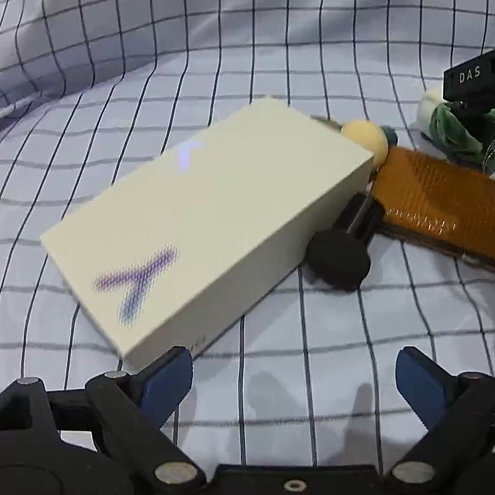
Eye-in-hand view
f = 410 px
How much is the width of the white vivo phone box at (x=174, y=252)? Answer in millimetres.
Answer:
102 millimeters
